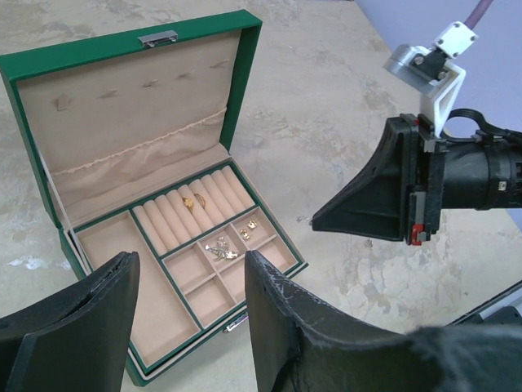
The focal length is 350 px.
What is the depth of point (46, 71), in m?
0.240
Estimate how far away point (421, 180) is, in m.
0.281
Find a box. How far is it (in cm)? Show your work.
Position in the image: (126, 98)
Opposite edges: (127, 31), (190, 352)
Apparent size = √((190 - 127)² + (352 - 31)²) = 327 px
True size ≈ 28.7 cm
Distance = focal length · true size / apparent size = 350 · 28.7 / 327 = 30.7 cm
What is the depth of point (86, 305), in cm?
8.6
